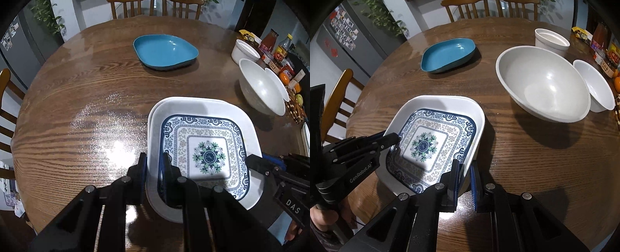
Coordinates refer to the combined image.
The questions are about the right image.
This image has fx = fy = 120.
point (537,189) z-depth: 12 cm
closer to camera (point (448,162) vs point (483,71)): point (448,162)
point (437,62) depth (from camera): 25 cm
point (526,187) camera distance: 12 cm
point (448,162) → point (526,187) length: 10 cm
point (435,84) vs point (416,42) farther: point (416,42)
